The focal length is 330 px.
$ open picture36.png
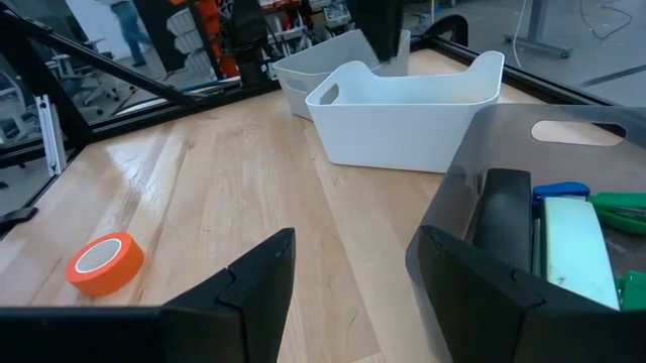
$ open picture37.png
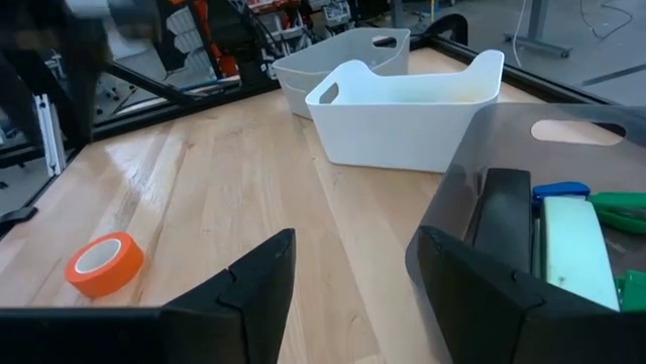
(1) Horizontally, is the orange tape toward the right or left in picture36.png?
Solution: left
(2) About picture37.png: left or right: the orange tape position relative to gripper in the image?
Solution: left
